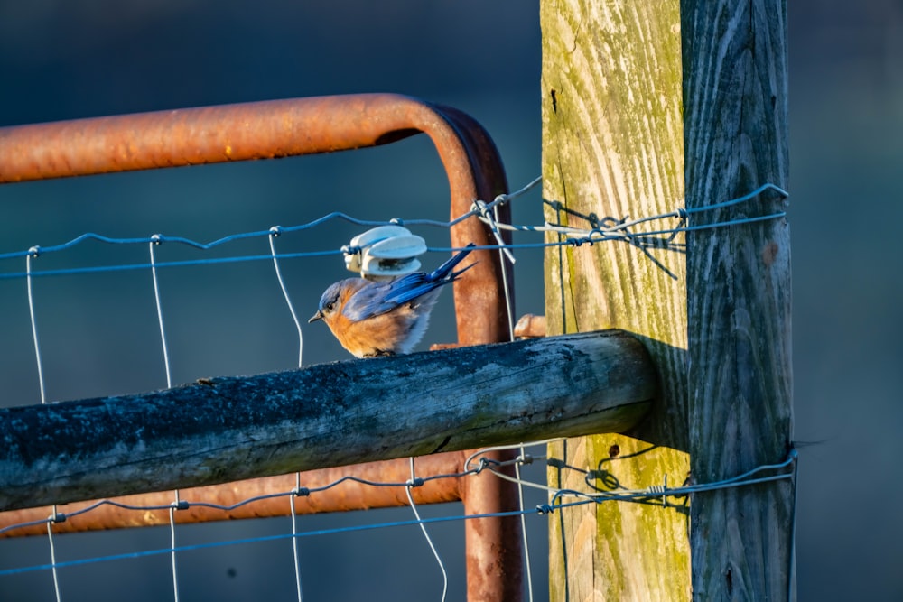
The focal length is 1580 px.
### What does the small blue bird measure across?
approx. 0.07 m

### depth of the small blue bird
approx. 1.49 m

